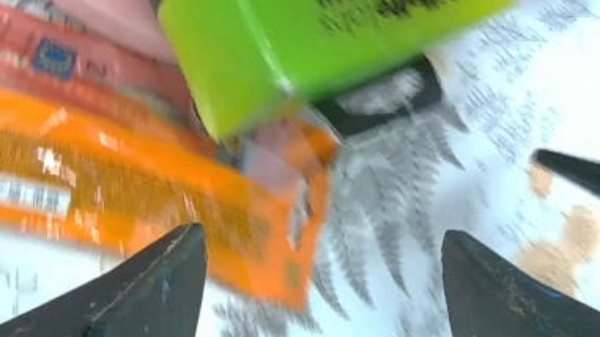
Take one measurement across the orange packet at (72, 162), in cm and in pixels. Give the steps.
True size ~ 3.9 cm
Edges: (52, 238), (86, 114)
Size in the image = sqrt((86 - 52)**2 + (238 - 114)**2) = 129 px
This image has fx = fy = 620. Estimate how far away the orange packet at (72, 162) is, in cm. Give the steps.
Distance = focal length * true size / size in the image = 620 * 3.9 / 129 = 18.7 cm
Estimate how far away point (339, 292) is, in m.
0.24
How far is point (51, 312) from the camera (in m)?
0.09
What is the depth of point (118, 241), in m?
0.20
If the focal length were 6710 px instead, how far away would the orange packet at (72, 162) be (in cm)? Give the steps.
Distance = focal length * true size / size in the image = 6710 * 3.9 / 129 = 202.9 cm
